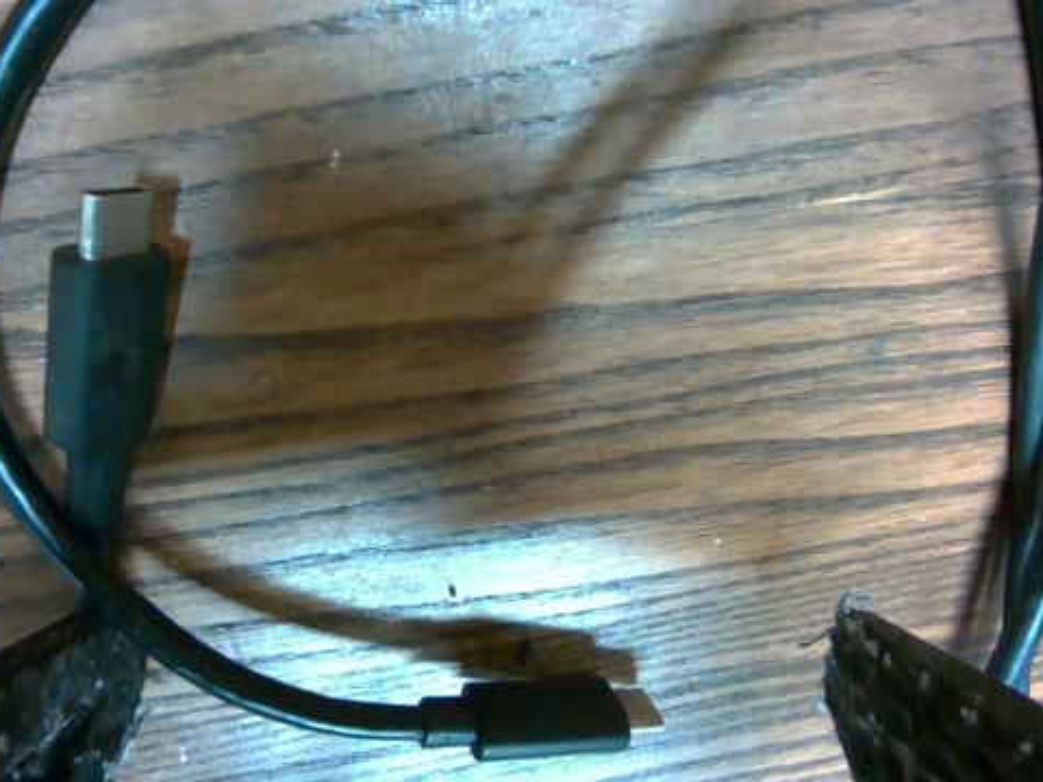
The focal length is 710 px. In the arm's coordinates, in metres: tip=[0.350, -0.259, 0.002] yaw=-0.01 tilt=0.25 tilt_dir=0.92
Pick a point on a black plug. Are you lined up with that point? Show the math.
Black plug: pixel (111, 270)
Going straight down, the gripper lands at: (478, 607)
Error right in the picture: about -0.042 m
Error up in the picture: about 0.050 m
Picture right, in the arm's axes = (cos(yaw), sin(yaw)) = (cos(-0.01), sin(-0.01)) = (1.000, -0.010)
Picture up, in the arm's axes = (-sin(yaw), cos(yaw)) = (0.010, 1.000)
Move = error right * picture right + error up * picture up = -0.042 * (1.000, -0.010) + 0.050 * (0.010, 1.000) = (-0.042, 0.050) m
Goal = tip + move = (0.350, -0.259) + (-0.042, 0.050) = (0.308, -0.209) m
Length of the move = sqrt((-0.042)^2 + 0.050^2) = 0.065 m
Lined up (within 0.02 m)? 0.065 >= 0.02, so no
